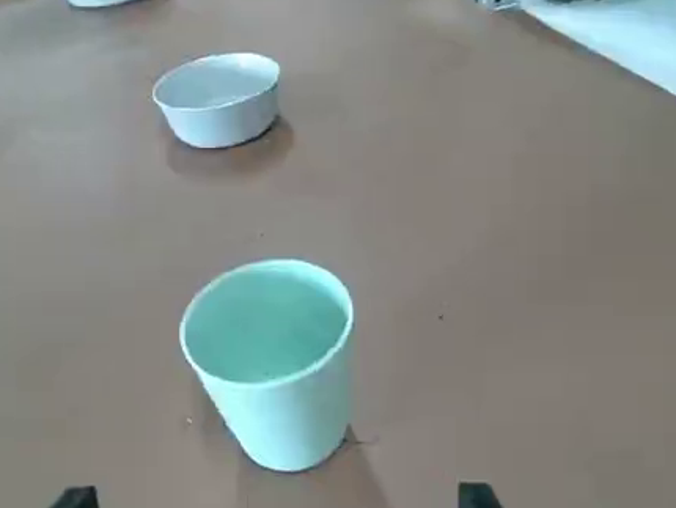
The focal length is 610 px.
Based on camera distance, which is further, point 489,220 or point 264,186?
point 264,186

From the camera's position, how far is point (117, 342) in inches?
14.86

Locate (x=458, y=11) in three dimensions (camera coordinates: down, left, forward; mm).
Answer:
(-299, -148, 765)

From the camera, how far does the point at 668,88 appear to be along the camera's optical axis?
1.853 ft

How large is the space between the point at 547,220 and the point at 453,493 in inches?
8.68

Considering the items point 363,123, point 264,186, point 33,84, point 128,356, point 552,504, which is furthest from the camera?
point 33,84

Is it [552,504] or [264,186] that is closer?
[552,504]

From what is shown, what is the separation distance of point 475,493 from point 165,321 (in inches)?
11.59

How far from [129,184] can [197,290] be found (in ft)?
0.547

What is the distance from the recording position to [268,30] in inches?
30.81

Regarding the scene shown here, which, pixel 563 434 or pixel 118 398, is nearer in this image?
pixel 563 434

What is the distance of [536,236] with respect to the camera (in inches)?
16.47

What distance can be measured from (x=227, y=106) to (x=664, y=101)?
380 millimetres

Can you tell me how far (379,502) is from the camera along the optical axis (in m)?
0.280

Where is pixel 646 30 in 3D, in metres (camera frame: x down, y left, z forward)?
(-0.241, -0.333, 0.673)

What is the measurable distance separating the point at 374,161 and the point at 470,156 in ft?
0.257

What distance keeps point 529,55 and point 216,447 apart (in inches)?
20.59

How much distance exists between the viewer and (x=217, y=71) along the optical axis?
60.3cm

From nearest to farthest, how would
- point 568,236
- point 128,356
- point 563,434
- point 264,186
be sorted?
point 563,434 < point 128,356 < point 568,236 < point 264,186

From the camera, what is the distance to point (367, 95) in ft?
2.007

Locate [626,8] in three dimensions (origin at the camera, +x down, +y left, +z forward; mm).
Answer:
(-286, -336, 727)

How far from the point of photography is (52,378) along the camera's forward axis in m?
0.359

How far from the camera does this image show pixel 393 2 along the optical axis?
816mm
